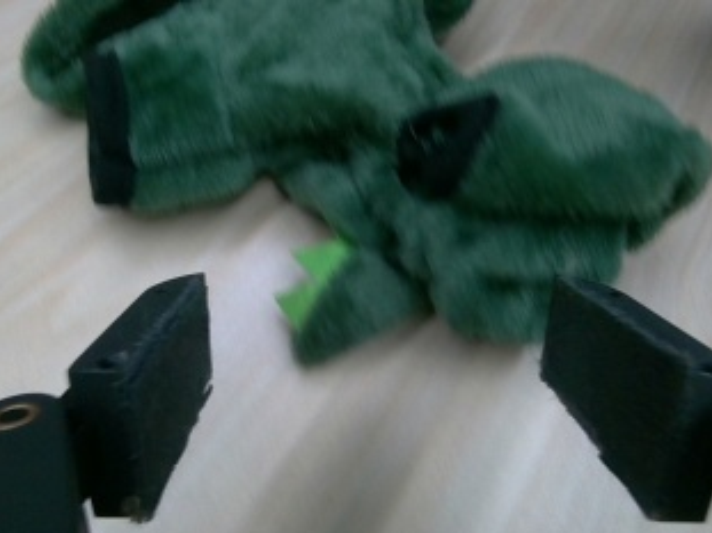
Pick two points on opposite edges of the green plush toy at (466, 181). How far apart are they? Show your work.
Physical span ~ 17.5 cm
Edge pixels: (92, 181), (703, 181)
Span in pixels = 703 - 92 = 611 px
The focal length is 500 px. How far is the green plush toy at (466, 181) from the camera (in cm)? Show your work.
Distance = focal length * physical span / span in pixels = 500 * 17.5 / 611 = 14.3 cm
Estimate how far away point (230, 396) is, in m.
0.148
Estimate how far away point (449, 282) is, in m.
0.140
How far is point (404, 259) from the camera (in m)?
0.151
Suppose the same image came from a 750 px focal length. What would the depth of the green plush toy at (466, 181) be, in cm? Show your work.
Distance = focal length * physical span / span in pixels = 750 * 17.5 / 611 = 21.5 cm
